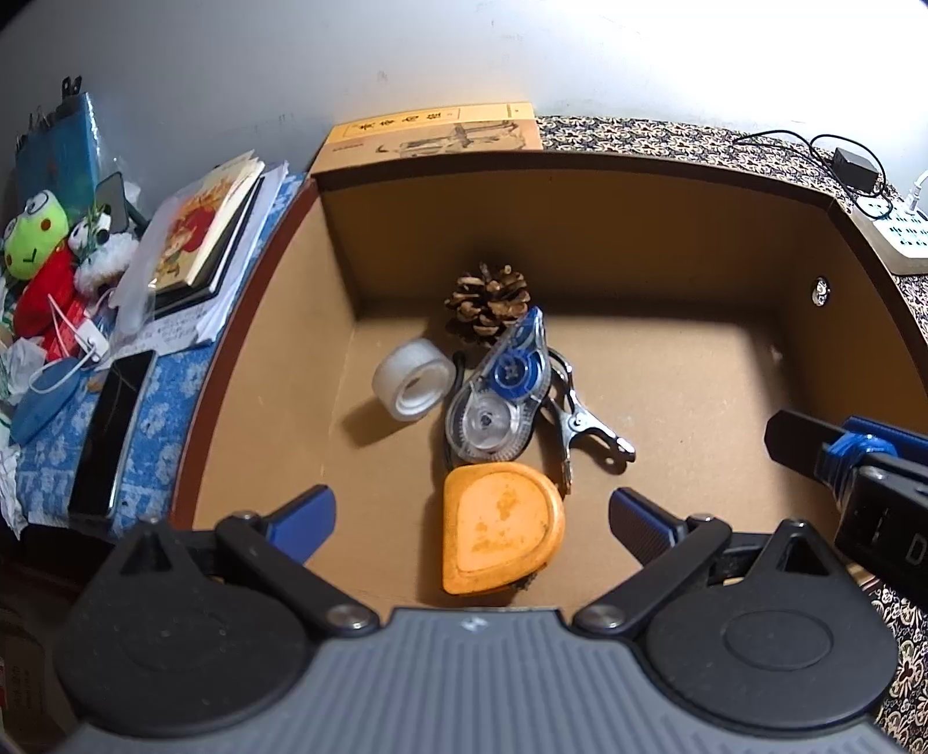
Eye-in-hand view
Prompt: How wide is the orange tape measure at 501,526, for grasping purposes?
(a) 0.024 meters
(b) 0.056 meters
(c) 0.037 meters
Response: (b) 0.056 meters

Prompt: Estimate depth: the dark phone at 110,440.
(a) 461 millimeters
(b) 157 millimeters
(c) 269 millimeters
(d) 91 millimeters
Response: (c) 269 millimeters

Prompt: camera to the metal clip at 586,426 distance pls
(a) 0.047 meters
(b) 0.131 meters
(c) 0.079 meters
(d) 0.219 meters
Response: (d) 0.219 meters

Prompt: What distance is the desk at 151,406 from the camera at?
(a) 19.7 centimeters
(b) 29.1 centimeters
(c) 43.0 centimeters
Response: (b) 29.1 centimeters

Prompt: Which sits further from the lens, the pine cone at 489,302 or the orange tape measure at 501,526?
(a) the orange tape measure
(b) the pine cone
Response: (b) the pine cone

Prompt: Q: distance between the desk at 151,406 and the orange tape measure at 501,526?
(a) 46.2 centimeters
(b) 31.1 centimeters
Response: (b) 31.1 centimeters

